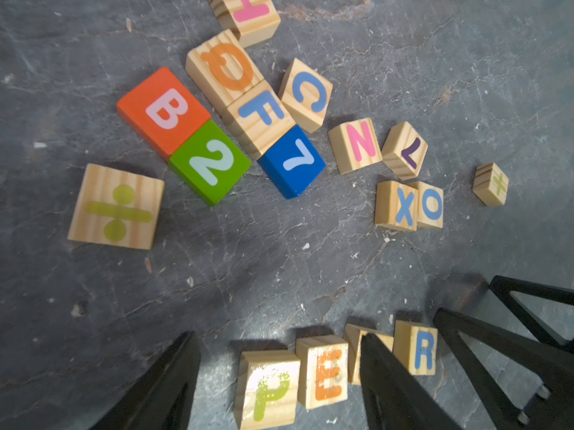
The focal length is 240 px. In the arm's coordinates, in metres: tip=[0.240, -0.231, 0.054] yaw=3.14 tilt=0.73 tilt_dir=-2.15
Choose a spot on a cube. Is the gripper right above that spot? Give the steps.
Cube: at (159, 109)
Spot straight below the gripper: (241, 316)
Gap right in the picture ≈ -0.045 m
Gap up in the picture ≈ 0.096 m
Picture right, in the arm's axes = (cos(yaw), sin(yaw)) = (cos(3.14), sin(3.14)) = (-1.000, 0.002)
Picture up, in the arm's axes = (-sin(yaw), cos(yaw)) = (-0.002, -1.000)
Move = gap right × picture right + gap up × picture up = -0.045 × (-1.000, 0.002) + 0.096 × (-0.002, -1.000) = (0.045, -0.096) m
Target = tip + move = (0.240, -0.231) + (0.045, -0.096) = (0.285, -0.327) m
Length of the move = √(0.045² + (-0.096)²) = 0.106 m
Lined up (within 0.02 m)? 0.106 ≥ 0.02, so no
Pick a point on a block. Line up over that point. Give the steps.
Block: at (118, 200)
Spot straight below the gripper: (241, 316)
Gap right in the picture ≈ -0.059 m
Gap up in the picture ≈ 0.055 m
Picture right, in the arm's axes = (cos(yaw), sin(yaw)) = (cos(3.14), sin(3.14)) = (-1.000, 0.002)
Picture up, in the arm's axes = (-sin(yaw), cos(yaw)) = (-0.002, -1.000)
Move = gap right × picture right + gap up × picture up = -0.059 × (-1.000, 0.002) + 0.055 × (-0.002, -1.000) = (0.059, -0.055) m
Target = tip + move = (0.240, -0.231) + (0.059, -0.055) = (0.299, -0.286) m
Length of the move = √(0.059² + (-0.055)²) = 0.081 m
Already lined up (within 0.02 m)? 0.081 ≥ 0.02, so no
